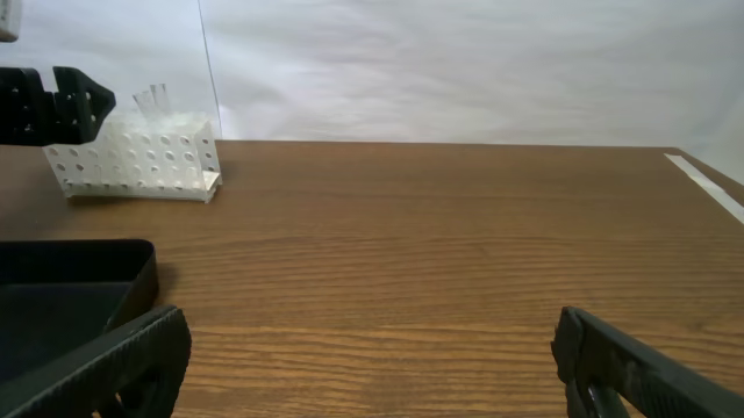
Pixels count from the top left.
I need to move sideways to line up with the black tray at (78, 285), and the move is 10 in left.
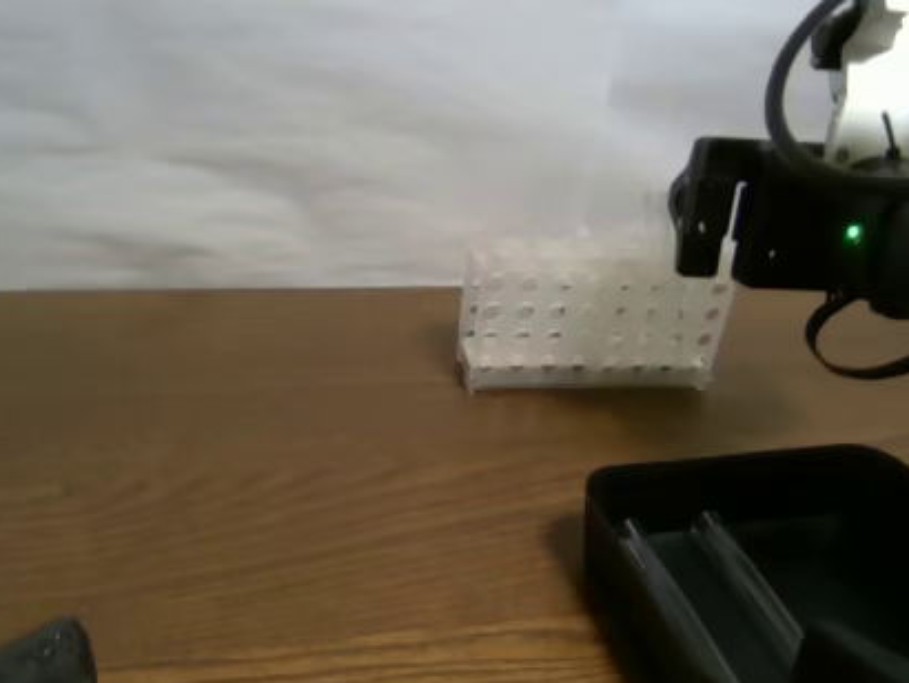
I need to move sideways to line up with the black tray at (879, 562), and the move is 9 in right.
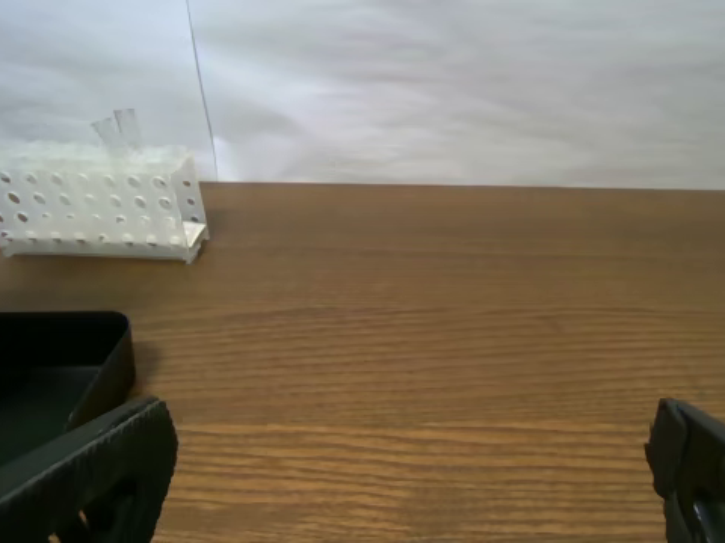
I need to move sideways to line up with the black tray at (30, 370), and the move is 10 in left.
